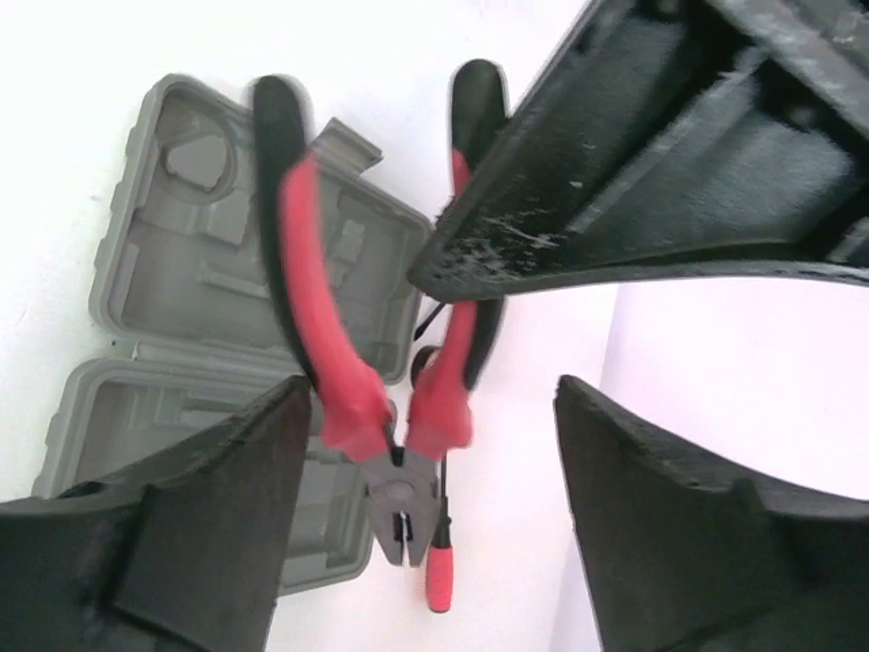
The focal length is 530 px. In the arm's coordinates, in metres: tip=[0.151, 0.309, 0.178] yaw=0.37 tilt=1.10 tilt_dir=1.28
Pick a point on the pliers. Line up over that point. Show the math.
Pliers: pixel (355, 389)
Spot straight below the gripper: (432, 385)
Gap right in the image ≈ -0.018 m
Gap up in the image ≈ 0.001 m
Image right, in the arm's axes = (cos(yaw), sin(yaw)) = (cos(0.37), sin(0.37)) = (0.932, 0.362)
Image up, in the arm's axes = (-sin(yaw), cos(yaw)) = (-0.362, 0.932)
Move = gap right × image right + gap up × image up = -0.018 × (0.932, 0.362) + 0.001 × (-0.362, 0.932) = (-0.017, -0.006) m
New position = tip + move = (0.151, 0.309) + (-0.017, -0.006) = (0.134, 0.303) m
Length of the move = √((-0.017)² + (-0.006)²) = 0.018 m
Lined up before the move (within 0.02 m)? 0.018 < 0.02, so yes
